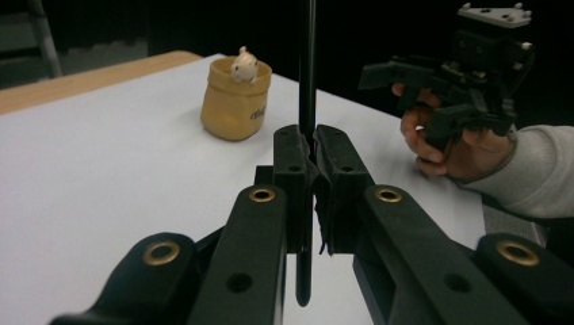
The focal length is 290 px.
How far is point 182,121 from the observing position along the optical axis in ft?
1.22

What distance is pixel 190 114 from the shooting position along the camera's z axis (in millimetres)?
389

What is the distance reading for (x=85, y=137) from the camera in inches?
12.25

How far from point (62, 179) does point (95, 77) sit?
0.27 meters

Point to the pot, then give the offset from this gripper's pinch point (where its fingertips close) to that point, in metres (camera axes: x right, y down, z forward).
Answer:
(233, 102), offset (-0.070, -0.070, 0.217)

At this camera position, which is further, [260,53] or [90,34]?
[90,34]

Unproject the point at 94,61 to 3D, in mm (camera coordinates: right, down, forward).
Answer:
(-1434, -752, 2165)

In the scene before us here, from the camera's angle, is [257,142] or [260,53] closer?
[257,142]

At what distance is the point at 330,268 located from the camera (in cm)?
23.8

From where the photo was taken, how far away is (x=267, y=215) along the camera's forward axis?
6.9 cm

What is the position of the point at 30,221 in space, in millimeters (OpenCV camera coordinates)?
(-195, 45, 221)

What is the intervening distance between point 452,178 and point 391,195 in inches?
13.50

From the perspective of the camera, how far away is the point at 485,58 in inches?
10.88

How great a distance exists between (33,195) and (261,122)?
23.6 cm

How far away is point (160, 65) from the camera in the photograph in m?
0.54

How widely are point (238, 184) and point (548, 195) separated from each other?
0.33 m

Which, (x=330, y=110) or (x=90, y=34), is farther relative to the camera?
(x=90, y=34)

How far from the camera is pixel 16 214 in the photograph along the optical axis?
22.4 cm
